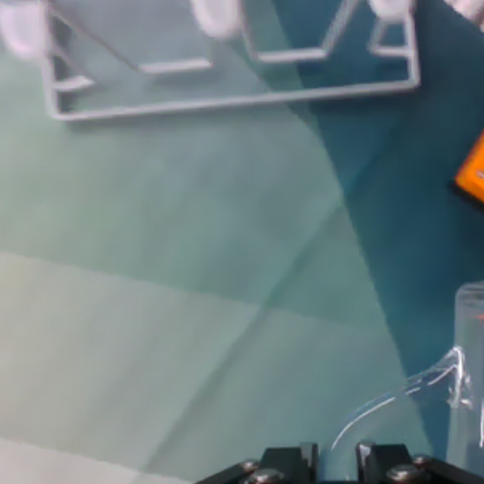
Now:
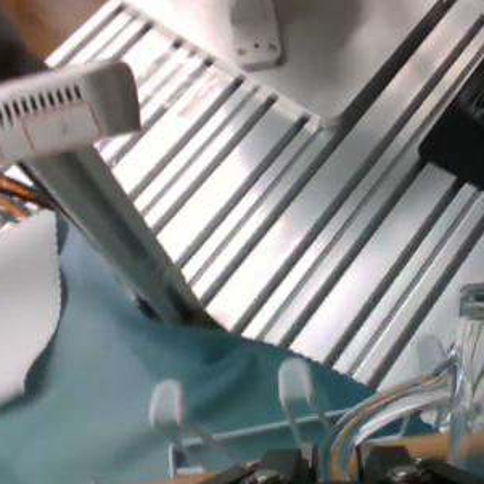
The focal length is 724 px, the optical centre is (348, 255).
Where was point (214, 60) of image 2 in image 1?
out of view
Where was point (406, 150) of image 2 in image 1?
out of view
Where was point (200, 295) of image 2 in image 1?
out of view
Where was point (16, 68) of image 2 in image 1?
out of view
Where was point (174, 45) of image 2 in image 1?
out of view
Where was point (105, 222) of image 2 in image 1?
out of view
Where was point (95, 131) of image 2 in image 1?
out of view
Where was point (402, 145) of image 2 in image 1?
out of view
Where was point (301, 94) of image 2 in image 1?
out of view
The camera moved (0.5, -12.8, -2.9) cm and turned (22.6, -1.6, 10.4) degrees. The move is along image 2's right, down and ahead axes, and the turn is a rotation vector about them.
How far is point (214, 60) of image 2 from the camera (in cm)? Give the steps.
Same point in image 1: out of view, so can't triangulate
Depth by eye ≈ 72.1 cm
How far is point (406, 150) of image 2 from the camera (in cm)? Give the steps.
Same point in image 1: out of view, so can't triangulate
Depth by eye ≈ 67.4 cm
